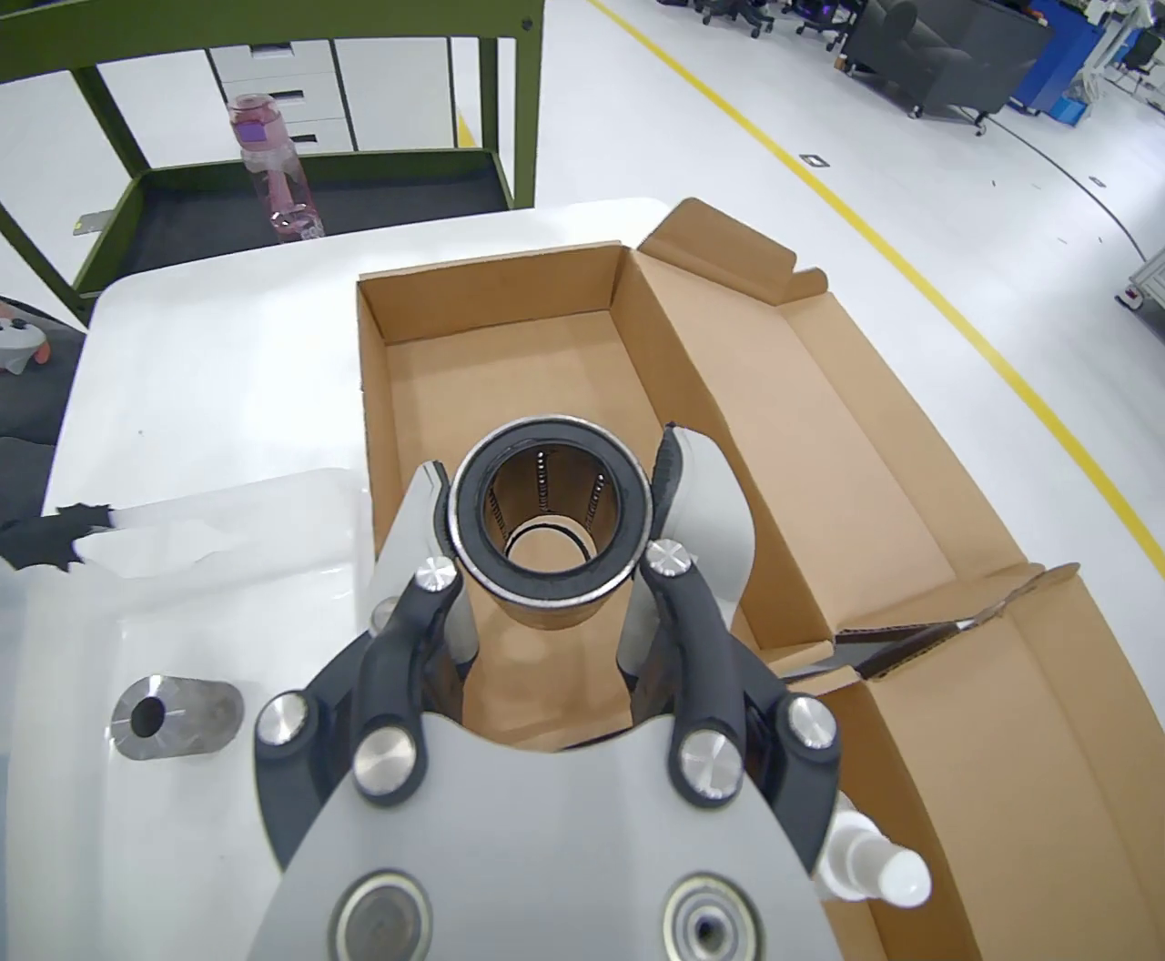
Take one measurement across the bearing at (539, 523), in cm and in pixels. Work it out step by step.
True span ≈ 5.0 cm
Edge pixels: (479, 584), (621, 442)
Span in the image = √((621 − 479)² + (584 − 442)²) = 201 px
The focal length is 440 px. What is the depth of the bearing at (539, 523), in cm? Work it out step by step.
Distance = focal length × true span ÷ span in the image = 440 × 5.0 ÷ 201 = 10.9 cm
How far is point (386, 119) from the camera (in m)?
1.511
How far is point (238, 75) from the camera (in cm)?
126.5
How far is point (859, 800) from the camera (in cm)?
21.1
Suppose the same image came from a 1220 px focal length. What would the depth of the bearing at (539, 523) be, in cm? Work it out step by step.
Distance = focal length × true span ÷ span in the image = 1220 × 5.0 ÷ 201 = 30.3 cm
